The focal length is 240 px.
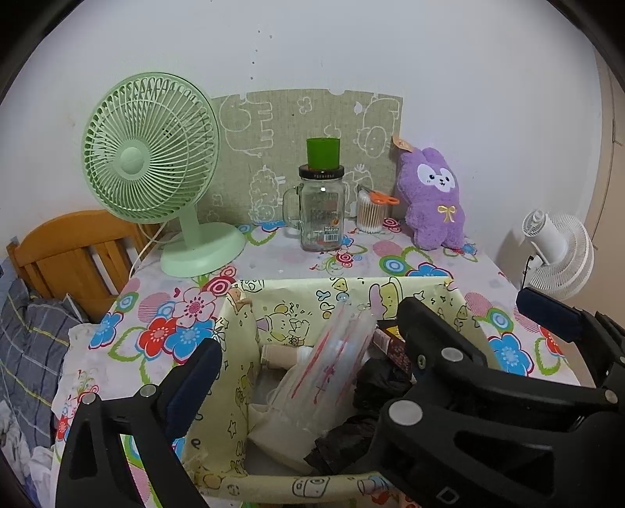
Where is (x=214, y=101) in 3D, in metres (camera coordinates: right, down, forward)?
(-0.196, -0.333, 0.347)

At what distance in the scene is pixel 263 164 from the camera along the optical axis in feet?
1.457

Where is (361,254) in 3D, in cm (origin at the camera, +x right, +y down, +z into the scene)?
(7.9, -3.2, 40.2)

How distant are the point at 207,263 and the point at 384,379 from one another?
1.071ft

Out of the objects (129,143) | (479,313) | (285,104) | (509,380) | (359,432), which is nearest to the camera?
(509,380)

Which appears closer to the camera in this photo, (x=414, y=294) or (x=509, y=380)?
(x=509, y=380)

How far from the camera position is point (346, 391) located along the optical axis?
0.156m

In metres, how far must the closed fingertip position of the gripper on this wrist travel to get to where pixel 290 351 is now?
0.094

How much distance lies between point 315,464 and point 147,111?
365 mm

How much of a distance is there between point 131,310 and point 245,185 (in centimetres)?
33.1

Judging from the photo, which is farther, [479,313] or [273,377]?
[479,313]

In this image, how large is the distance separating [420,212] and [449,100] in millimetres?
296

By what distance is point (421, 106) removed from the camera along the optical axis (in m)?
0.384

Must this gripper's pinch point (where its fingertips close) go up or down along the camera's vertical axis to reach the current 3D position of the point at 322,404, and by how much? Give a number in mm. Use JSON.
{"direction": "down", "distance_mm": 54}

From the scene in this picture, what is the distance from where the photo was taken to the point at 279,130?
40.7 cm

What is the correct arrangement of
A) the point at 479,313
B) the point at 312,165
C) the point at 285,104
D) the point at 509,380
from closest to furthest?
the point at 509,380
the point at 479,313
the point at 312,165
the point at 285,104

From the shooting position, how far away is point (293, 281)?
0.192 m

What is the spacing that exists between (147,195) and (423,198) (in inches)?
17.45

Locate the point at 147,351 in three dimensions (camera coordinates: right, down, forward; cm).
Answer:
(-21.2, 9.8, 23.7)

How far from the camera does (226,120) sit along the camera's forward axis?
378mm

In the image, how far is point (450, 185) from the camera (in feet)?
1.293

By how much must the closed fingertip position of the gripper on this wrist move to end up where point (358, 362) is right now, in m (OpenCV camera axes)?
(0.033, 0.032, 0.039)

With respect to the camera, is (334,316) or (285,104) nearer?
(334,316)

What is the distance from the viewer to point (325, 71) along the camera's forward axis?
33.8 cm

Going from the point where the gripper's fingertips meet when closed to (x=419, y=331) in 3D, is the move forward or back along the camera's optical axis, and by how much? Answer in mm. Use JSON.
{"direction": "back", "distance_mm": 46}

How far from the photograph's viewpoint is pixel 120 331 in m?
0.257

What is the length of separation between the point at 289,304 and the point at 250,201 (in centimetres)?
36.1
